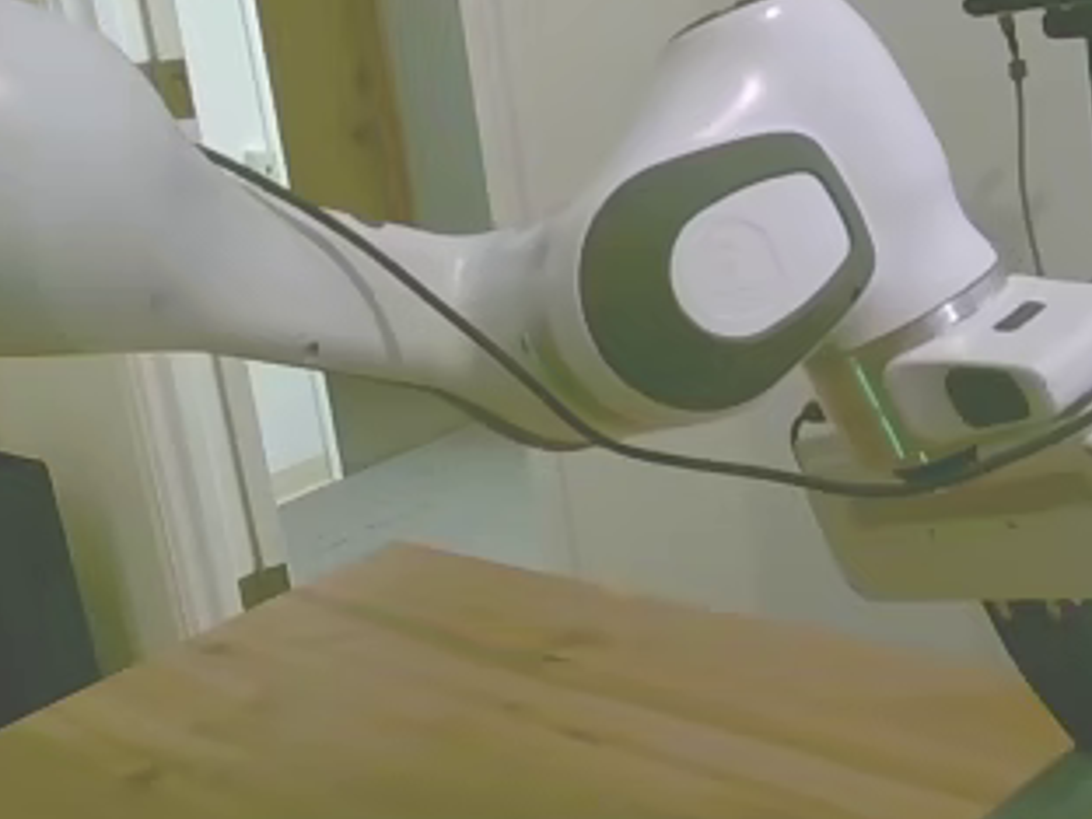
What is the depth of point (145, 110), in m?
0.41
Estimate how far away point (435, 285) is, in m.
0.54
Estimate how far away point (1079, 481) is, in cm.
48.3
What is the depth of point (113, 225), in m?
0.40
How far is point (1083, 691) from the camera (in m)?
0.55
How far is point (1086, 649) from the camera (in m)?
0.53
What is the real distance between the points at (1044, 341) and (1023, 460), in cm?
5.1
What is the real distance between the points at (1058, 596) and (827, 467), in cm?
11.1
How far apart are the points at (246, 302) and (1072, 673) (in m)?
0.35
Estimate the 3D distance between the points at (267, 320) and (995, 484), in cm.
27.8
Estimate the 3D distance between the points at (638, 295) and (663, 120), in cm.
7.2
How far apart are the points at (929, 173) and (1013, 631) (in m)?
0.19
